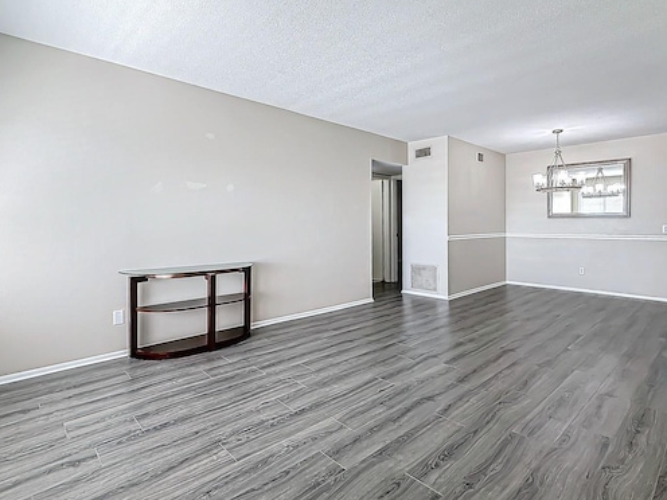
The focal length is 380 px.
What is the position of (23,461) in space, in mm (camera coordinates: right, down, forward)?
(-1621, 1107, 2123)

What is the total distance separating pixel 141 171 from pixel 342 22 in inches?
90.7

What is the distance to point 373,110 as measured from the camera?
467 centimetres

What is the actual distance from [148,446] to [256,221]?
8.92 ft

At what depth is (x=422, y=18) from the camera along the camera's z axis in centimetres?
251

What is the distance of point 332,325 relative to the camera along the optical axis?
464 centimetres

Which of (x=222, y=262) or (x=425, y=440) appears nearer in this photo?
(x=425, y=440)

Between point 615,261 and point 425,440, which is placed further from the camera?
point 615,261

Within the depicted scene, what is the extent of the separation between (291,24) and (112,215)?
2285 millimetres

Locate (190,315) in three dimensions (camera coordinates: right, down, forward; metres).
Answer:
(-1.48, 0.67, 4.06)

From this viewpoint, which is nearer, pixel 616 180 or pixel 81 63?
pixel 81 63

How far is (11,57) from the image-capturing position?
9.82 feet

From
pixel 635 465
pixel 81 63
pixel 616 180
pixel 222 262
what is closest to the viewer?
pixel 635 465

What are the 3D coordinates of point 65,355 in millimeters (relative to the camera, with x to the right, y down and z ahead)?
(-2253, 883, 3358)

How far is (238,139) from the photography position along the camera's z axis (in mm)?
4317

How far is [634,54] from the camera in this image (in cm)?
291

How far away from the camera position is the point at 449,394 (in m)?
2.75

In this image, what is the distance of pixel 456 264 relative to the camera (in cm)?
627

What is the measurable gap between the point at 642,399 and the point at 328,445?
220 centimetres

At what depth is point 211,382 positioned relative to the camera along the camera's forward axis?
121 inches

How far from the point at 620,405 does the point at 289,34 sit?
11.5ft

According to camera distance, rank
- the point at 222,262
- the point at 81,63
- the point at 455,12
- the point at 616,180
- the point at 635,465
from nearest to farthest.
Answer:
the point at 635,465, the point at 455,12, the point at 81,63, the point at 222,262, the point at 616,180

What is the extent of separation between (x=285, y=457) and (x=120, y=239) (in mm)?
2553
